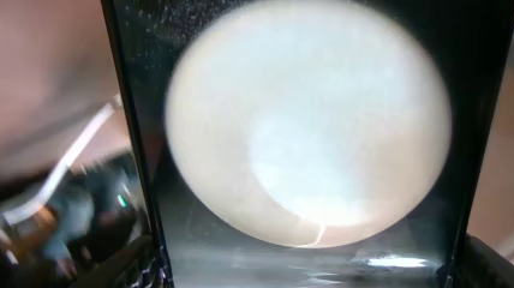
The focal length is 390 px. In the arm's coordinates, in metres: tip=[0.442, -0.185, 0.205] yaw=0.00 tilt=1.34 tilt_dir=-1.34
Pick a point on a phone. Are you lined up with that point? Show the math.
Phone: at (308, 133)
Going straight down, the gripper lands at: (306, 258)
Error right in the image ≈ 0.024 m
Error up in the image ≈ 0.014 m
Image right, in the arm's axes = (cos(yaw), sin(yaw)) = (cos(0.00), sin(0.00)) = (1.000, 0.000)
Image up, in the arm's axes = (-sin(yaw), cos(yaw)) = (0.000, 1.000)
Move = error right · image right + error up · image up = 0.024 · (1.000, 0.000) + 0.014 · (0.000, 1.000) = (0.024, 0.014) m
Target = tip + move = (0.442, -0.185) + (0.024, 0.014) = (0.466, -0.171) m
Length of the move = √(0.024² + 0.014²) = 0.028 m
Lined up (within 0.02 m)? 0.028 ≥ 0.02, so no
